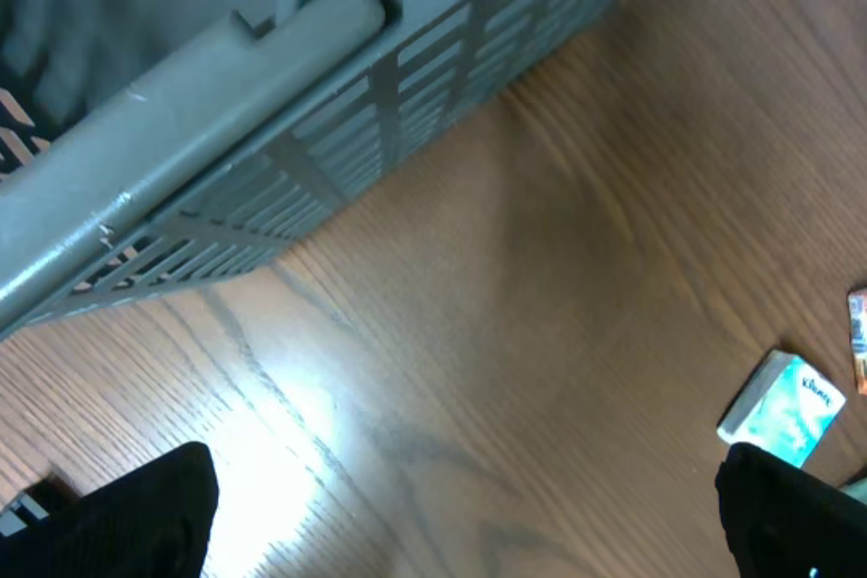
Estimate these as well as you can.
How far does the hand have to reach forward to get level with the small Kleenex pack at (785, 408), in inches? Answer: approximately 8.1in
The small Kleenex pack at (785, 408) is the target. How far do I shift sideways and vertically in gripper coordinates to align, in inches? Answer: right 8.5in, then down 6.0in
